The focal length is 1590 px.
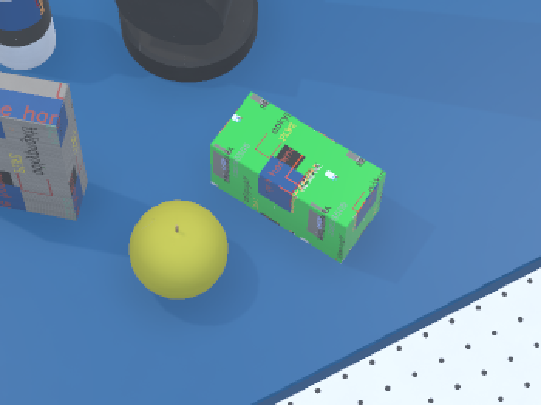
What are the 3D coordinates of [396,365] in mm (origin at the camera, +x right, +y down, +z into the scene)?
(175, 227, 2212)

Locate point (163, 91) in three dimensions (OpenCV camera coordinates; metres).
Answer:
(-0.096, -0.099, 1.424)

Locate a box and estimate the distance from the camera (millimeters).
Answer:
[11, 139], 1248 millimeters

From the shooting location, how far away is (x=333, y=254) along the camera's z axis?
4.433ft

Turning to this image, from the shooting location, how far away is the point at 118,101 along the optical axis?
1.420m

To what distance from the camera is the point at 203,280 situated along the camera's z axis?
1294mm

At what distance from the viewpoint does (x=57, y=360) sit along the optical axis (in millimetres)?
1316

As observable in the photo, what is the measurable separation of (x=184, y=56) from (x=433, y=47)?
229mm

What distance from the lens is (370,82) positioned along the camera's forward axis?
56.40 inches

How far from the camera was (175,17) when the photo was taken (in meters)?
1.346

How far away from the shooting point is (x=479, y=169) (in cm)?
139.8

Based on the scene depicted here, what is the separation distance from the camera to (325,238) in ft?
4.377
